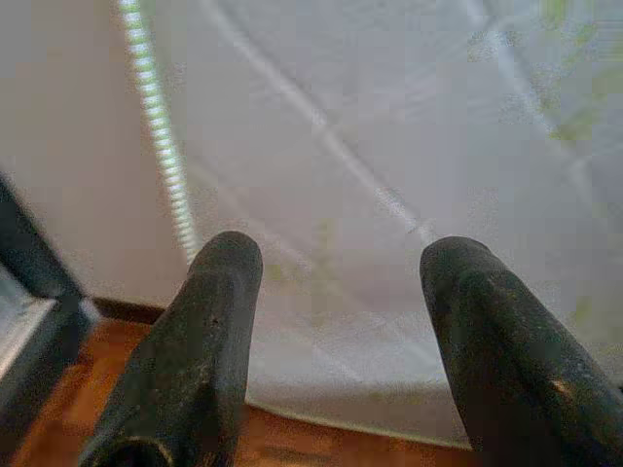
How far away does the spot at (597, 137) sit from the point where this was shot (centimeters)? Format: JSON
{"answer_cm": 22.1}

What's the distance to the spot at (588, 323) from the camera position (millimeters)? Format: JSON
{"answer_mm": 356}

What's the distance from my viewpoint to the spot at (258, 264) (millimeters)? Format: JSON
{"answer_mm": 101}

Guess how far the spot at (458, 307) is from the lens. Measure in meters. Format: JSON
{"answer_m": 0.080}

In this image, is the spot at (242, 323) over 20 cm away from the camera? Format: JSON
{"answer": false}

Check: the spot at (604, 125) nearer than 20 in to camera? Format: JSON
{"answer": true}

